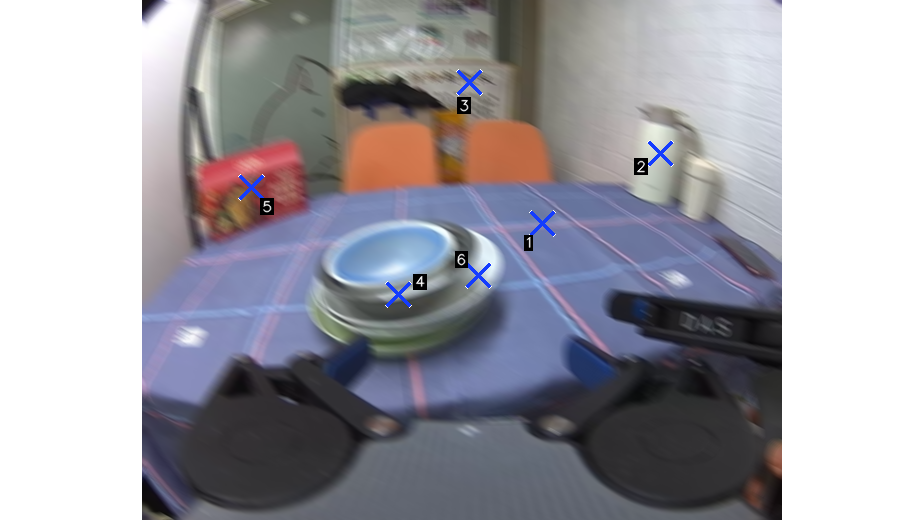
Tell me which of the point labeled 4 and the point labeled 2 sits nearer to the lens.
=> point labeled 4
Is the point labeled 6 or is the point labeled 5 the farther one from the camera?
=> point labeled 5
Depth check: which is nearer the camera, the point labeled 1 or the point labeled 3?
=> point labeled 1
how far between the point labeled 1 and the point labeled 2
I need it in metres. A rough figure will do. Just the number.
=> 0.42
